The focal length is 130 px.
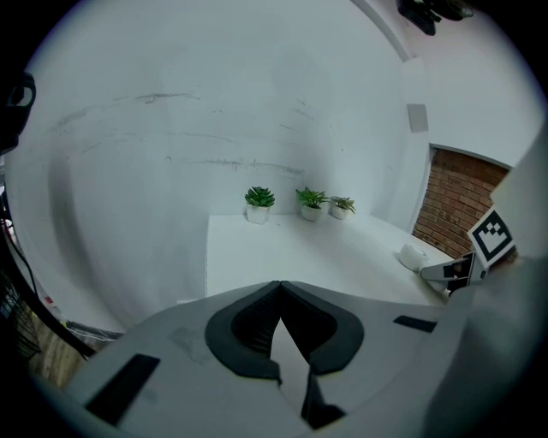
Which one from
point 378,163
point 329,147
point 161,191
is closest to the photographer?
point 161,191

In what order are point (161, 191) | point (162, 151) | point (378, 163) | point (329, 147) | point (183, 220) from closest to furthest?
1. point (162, 151)
2. point (161, 191)
3. point (183, 220)
4. point (329, 147)
5. point (378, 163)

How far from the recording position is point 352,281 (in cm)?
17.3

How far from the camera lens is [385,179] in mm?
604

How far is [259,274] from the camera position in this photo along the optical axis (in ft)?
0.561

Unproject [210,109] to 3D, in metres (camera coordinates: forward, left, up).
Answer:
(0.212, 0.143, 0.240)

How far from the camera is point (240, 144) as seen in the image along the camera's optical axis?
272 millimetres

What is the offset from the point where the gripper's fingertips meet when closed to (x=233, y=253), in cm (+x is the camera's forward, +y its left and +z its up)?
(9.0, 7.7, -0.3)

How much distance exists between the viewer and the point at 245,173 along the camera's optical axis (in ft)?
0.999

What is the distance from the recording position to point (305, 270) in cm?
19.1

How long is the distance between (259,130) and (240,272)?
309 millimetres

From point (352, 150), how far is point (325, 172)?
162 millimetres

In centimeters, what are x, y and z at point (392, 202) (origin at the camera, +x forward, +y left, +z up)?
(76.2, -85.8, 12.5)

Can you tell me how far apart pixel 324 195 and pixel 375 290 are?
34.8 centimetres

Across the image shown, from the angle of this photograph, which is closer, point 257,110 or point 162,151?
point 162,151

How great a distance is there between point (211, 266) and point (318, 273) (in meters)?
0.159

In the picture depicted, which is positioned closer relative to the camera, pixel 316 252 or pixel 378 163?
pixel 316 252

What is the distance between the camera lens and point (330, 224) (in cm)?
39.1

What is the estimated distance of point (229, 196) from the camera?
1.015 ft

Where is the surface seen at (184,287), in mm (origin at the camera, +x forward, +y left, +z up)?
(338, 295, -219)

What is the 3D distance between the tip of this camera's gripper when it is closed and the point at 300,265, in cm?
9.8

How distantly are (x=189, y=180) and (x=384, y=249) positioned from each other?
0.521m

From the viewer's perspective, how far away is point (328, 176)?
1.372 ft

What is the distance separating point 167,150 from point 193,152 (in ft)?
0.197

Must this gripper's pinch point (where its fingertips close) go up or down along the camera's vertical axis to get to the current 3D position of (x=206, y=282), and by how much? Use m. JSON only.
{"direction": "down", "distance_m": 0.025}

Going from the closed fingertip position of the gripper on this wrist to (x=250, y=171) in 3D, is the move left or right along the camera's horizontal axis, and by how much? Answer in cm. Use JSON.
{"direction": "left", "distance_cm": 7.2}

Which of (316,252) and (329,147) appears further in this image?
(329,147)
